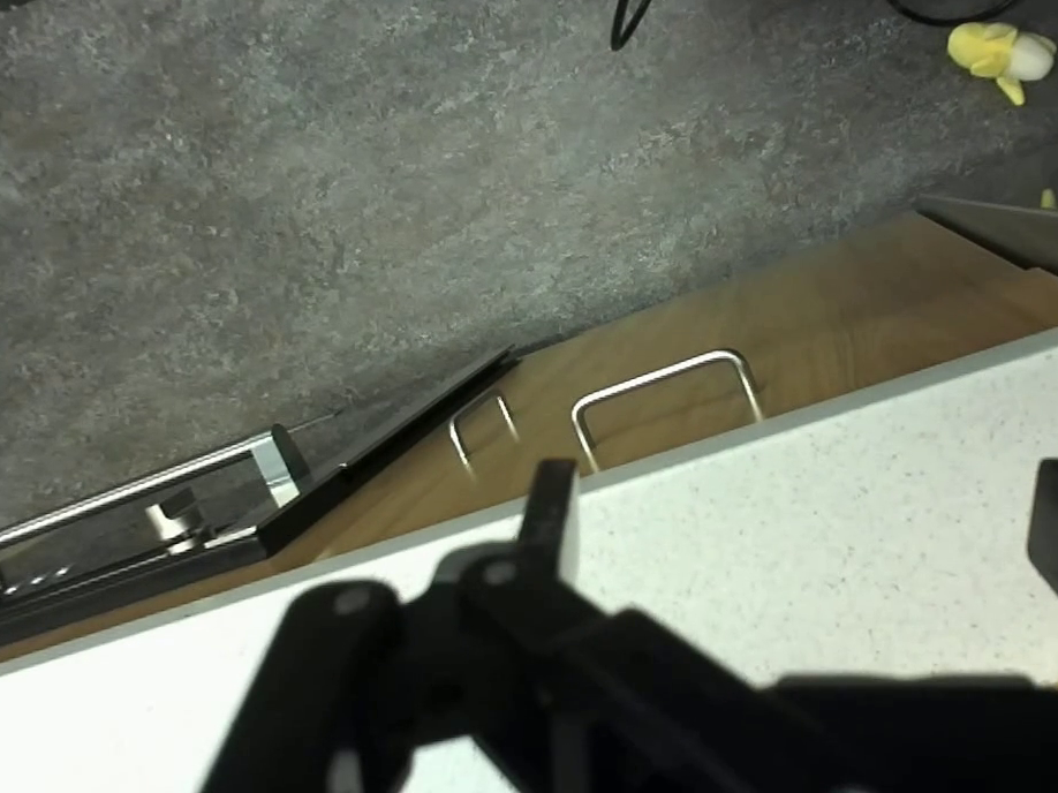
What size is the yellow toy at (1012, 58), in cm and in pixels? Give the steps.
Actual size ≈ 11.6 cm
Edges: (964, 24), (1040, 78)
Size in the image = √((1040 - 964)² + (78 - 24)²) = 93 px
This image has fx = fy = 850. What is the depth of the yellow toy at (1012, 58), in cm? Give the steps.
Distance = focal length × actual size / size in the image = 850 × 11.6 / 93 = 106.0 cm
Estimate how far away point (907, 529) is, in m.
0.361
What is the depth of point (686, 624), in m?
0.395
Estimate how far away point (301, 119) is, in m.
1.260
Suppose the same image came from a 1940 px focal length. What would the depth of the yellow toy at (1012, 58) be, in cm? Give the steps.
Distance = focal length × actual size / size in the image = 1940 × 11.6 / 93 = 242.0 cm
